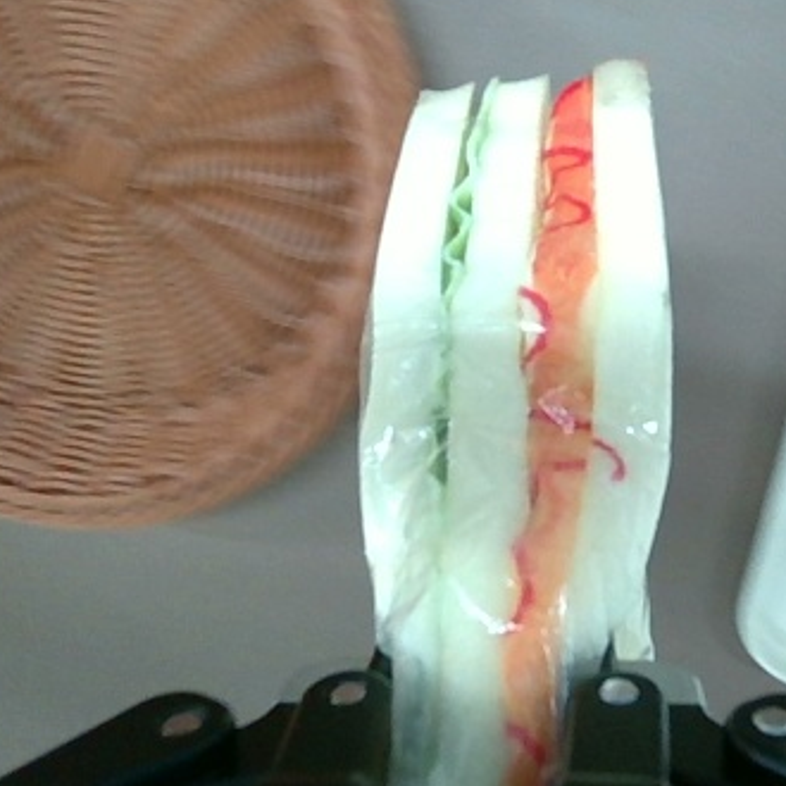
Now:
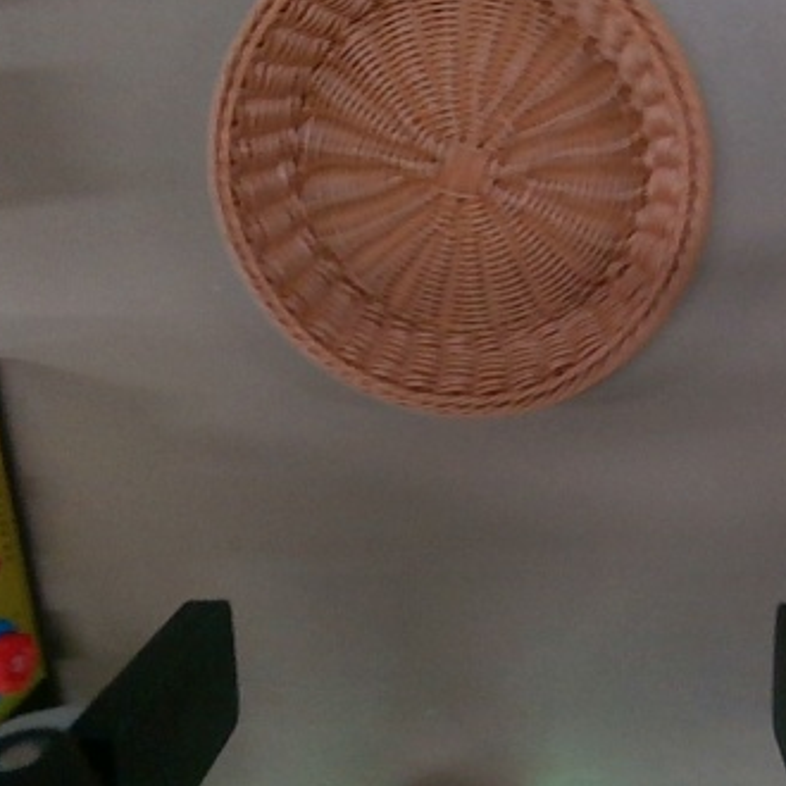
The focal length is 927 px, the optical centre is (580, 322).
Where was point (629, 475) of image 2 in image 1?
[260, 644]
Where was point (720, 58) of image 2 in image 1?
hidden
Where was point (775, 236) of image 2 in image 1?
hidden
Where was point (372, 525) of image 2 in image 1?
out of view
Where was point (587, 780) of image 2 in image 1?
out of view
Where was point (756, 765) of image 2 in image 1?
out of view
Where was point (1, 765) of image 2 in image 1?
on the gripper
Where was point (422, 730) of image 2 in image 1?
out of view
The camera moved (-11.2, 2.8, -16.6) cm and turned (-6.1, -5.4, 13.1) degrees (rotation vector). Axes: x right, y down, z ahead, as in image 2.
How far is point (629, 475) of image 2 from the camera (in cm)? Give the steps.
Same point in image 1: (260, 644)
Lens distortion: small
Corrected for the turn = (260, 644) rotated by (6.1, 5.4, -13.1) degrees = (428, 582)
Shift in x = 428 - 629 = -201 px
Pixels from centre = 428 - 580 = -152 px
Depth = (focal length * move right - pixels from centre * move ahead) / shift = (927 * (-11.2) - (-152) * (-16.6)) / (-201) = (-10382.4 - 2523.2) / (-201) = -12905.6 / (-201) = 64.2 cm
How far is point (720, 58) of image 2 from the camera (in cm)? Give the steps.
Same point in image 1: hidden, so can't triangulate
Estimated depth ~ 55.6 cm
